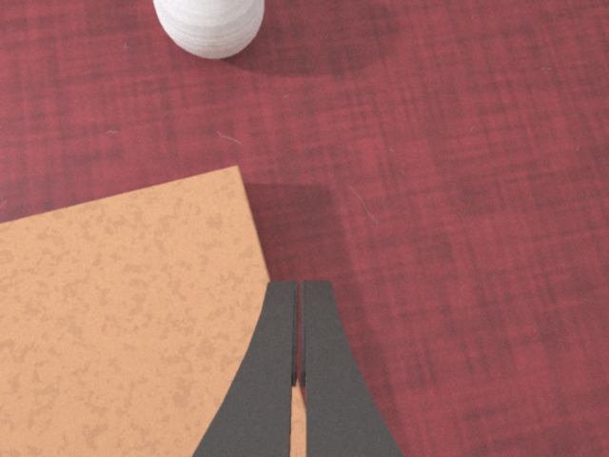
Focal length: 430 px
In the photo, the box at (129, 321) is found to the left of the gripper.
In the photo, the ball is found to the left of the gripper.
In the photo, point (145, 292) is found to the left of the gripper.
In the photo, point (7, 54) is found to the left of the gripper.
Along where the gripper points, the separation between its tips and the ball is 13.4 cm.
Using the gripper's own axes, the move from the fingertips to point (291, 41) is 0.6 cm left, 5.4 cm up and 18.4 cm forward.
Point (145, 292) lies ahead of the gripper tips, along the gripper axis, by 6.6 cm.
